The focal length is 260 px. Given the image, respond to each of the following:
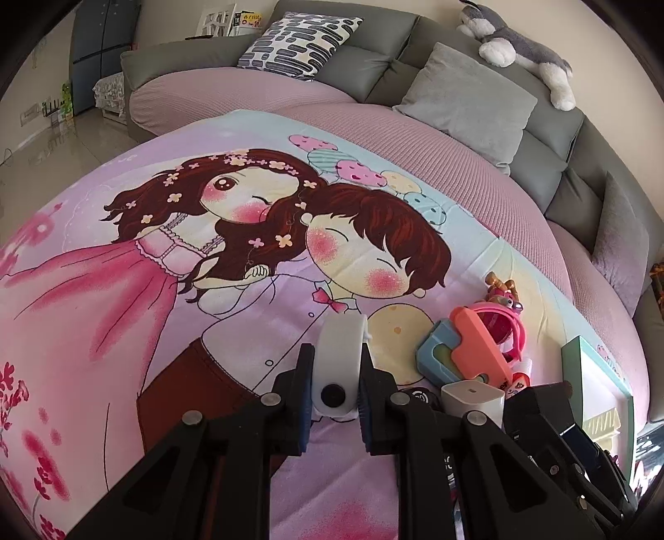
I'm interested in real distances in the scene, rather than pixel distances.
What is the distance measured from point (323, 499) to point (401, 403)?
80 millimetres

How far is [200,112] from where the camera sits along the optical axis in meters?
0.480

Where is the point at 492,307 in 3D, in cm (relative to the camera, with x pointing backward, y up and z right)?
(-15.4, -1.5, 11.4)

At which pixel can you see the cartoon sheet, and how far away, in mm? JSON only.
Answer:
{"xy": [125, 312], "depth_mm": 121}

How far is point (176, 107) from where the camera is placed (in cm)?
50.0

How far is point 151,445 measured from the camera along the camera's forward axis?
0.088m

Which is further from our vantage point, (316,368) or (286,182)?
(286,182)

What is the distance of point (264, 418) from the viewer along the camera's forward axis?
68 mm

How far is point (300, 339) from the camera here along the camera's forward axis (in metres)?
0.152

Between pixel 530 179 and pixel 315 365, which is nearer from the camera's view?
pixel 315 365

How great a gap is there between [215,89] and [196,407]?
0.767 metres

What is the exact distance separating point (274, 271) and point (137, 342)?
0.340ft

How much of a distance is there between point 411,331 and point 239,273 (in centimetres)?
12.7

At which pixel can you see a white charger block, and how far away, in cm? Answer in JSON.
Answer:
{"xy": [473, 399], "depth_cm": 10.9}

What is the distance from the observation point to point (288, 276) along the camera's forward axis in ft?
0.575

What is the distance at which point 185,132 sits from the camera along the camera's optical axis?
0.844ft

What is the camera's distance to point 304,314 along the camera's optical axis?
6.40 inches

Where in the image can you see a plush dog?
(523, 50)

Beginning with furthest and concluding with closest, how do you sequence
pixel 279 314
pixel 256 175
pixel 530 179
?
pixel 530 179 > pixel 256 175 > pixel 279 314

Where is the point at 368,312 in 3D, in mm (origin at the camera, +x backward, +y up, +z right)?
(-177, -19, 27)
